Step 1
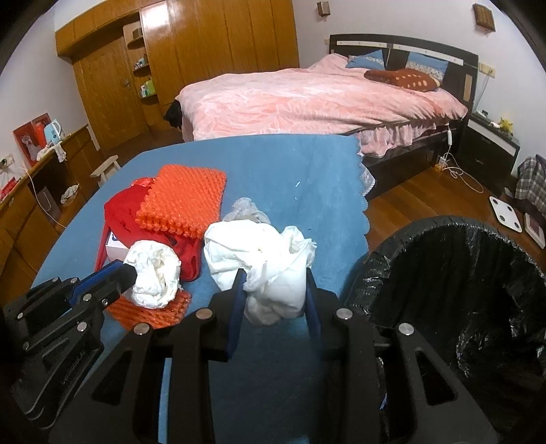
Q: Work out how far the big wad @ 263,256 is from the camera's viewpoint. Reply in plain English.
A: 11.3 centimetres, roughly.
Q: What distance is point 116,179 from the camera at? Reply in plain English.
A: It's roughly 41.7 centimetres from the lens.
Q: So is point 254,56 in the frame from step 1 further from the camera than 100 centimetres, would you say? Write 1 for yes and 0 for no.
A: 1
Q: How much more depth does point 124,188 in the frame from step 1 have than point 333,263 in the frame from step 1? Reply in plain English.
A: 17.8 centimetres.
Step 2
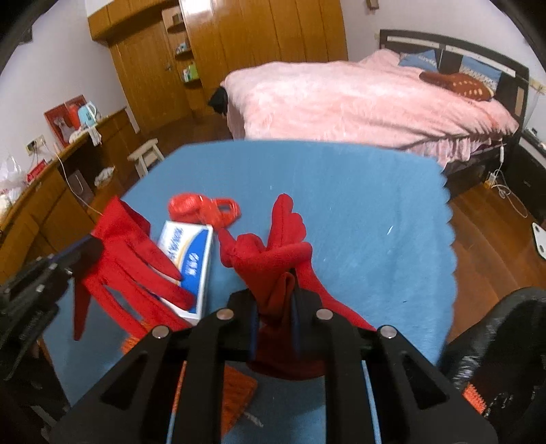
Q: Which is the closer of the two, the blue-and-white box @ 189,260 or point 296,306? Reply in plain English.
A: Point 296,306 is nearer the lens.
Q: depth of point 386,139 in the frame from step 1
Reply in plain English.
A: That's 78.6 centimetres.
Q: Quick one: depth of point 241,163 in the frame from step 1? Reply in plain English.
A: Maybe 35.3 centimetres.
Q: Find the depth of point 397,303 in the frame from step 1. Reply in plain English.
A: About 18.0 centimetres from the camera.
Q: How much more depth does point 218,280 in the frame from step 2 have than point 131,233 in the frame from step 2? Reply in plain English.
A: 7.2 centimetres, approximately.
